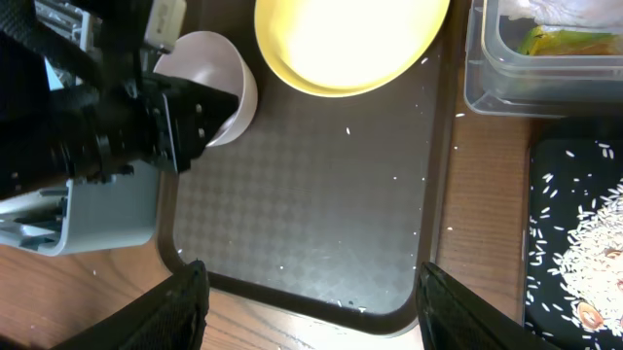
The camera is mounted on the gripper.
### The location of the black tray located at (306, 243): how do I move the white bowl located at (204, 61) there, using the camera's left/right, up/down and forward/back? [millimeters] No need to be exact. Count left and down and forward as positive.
-115, 197, -41

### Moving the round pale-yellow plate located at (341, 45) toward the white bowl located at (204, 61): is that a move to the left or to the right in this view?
left

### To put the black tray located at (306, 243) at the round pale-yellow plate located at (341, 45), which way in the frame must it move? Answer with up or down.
up

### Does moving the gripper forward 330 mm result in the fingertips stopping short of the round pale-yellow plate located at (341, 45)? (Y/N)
N

